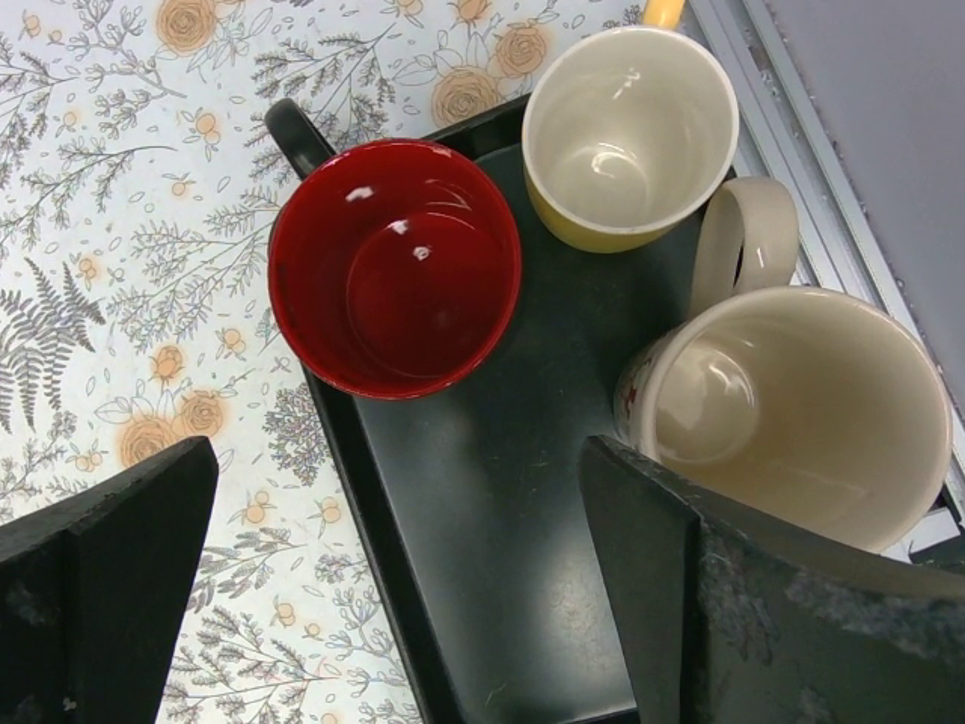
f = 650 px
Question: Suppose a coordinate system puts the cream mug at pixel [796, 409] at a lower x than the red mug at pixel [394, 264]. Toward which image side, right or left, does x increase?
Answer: Left

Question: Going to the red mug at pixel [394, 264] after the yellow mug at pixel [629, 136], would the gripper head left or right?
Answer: Left

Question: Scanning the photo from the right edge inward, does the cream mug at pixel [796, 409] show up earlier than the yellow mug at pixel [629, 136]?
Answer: Yes

